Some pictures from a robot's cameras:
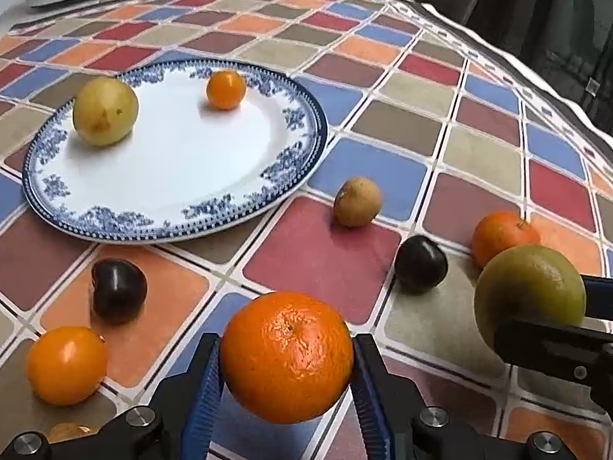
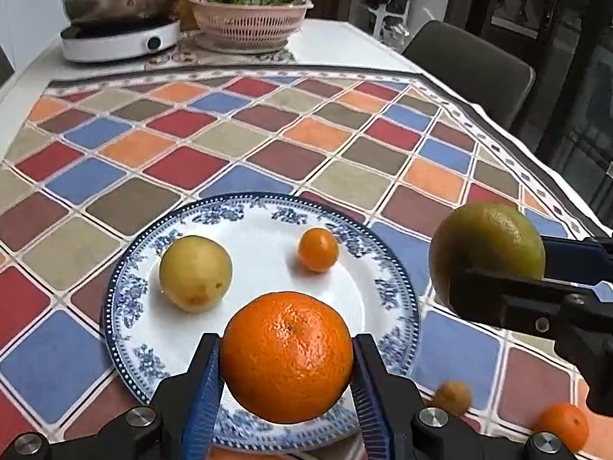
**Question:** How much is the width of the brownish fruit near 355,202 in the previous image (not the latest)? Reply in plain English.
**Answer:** About 2.5 centimetres, judging by the image.

